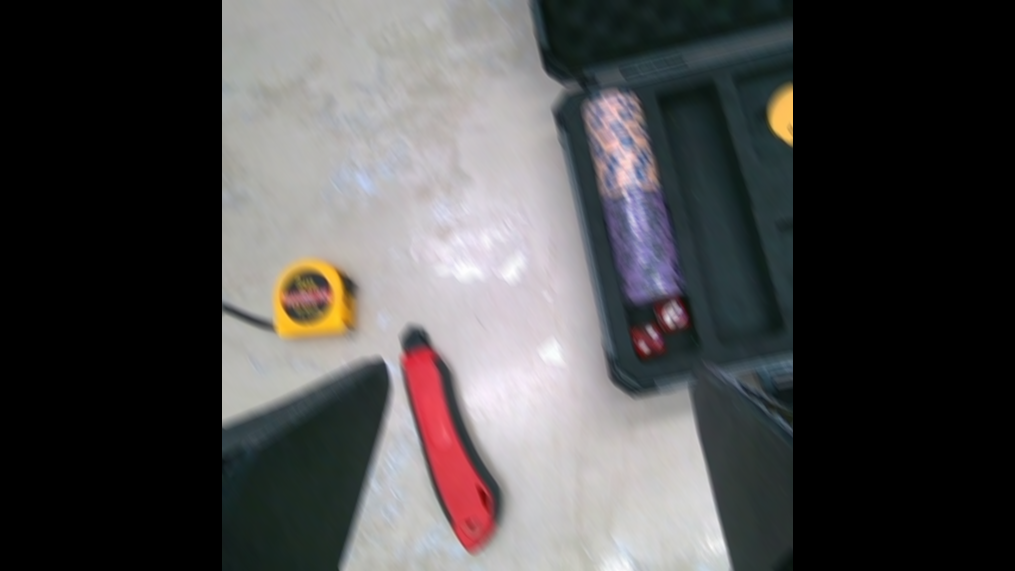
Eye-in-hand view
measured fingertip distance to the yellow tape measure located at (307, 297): 11.8 in
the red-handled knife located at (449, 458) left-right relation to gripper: left
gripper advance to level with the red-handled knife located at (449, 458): 2.7 in
